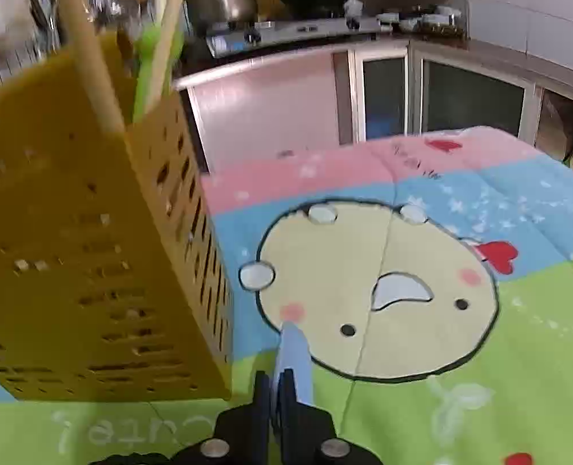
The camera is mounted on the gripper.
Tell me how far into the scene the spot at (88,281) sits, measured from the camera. Approx. 0.108 m.
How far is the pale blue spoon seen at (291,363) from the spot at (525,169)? Approx. 0.278 m.
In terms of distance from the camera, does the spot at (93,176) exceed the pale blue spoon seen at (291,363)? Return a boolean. False
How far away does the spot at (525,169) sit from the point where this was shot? Approx. 0.263 m.
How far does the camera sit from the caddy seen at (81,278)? Approx. 0.107 m.
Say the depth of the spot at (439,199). Approx. 0.245 m.
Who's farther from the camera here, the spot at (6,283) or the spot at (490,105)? The spot at (490,105).
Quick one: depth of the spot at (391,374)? Approx. 0.147 m.
